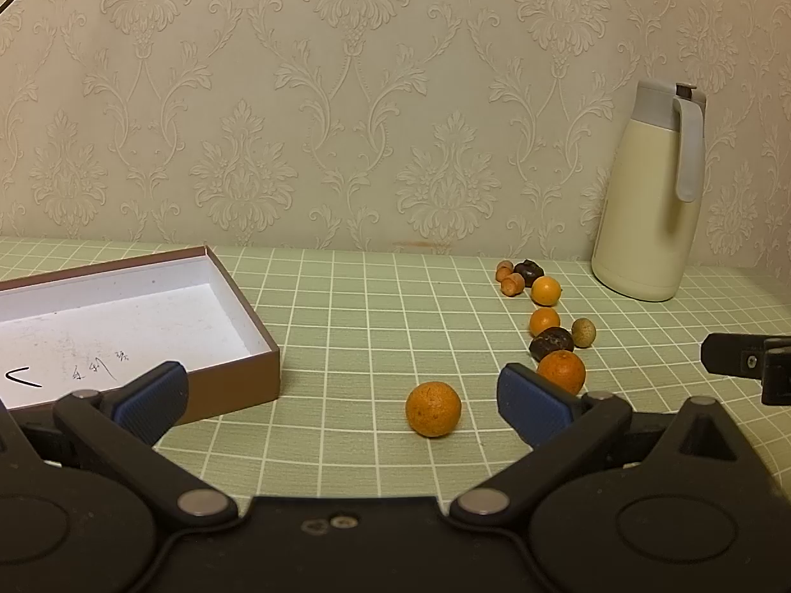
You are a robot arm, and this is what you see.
**Suppose the right side of the image were blacked out. Would the fruits be hidden?**
yes

**After the wrist spins the camera 360 degrees about its viewing axis, where does the fruits appear, right or left?**
right

**Sharing only one half of the picture, left or right, which half would mostly show the brown box near <76, 331>?**
left

